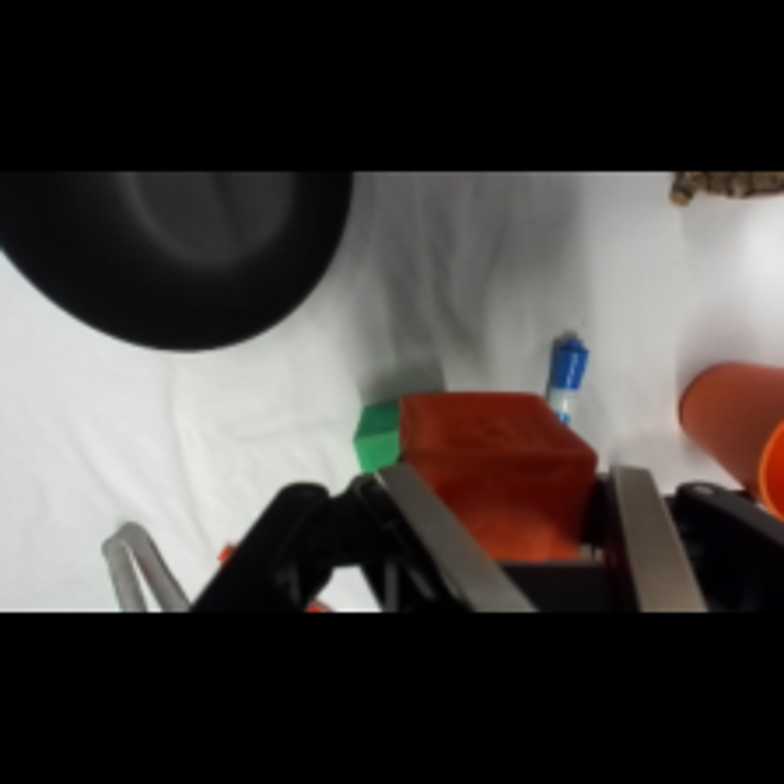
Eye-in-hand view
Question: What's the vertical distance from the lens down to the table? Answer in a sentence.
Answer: It's 26 centimeters up.

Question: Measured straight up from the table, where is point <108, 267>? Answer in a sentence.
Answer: Its height is 3 centimeters.

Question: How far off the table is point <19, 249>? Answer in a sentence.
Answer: Its height is 5 centimeters.

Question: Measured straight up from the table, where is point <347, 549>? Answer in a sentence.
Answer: Its height is 18 centimeters.

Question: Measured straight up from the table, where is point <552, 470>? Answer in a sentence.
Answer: Its height is 16 centimeters.

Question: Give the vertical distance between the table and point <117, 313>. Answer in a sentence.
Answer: Its height is 5 centimeters.

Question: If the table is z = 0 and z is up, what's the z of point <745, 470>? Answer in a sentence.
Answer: It's 7 centimeters up.

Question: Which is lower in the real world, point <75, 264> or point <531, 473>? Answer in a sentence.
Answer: It's point <75, 264>.

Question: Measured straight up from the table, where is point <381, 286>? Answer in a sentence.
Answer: It's 0 centimeters up.

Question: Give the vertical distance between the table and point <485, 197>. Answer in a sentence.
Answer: It's 0 centimeters up.

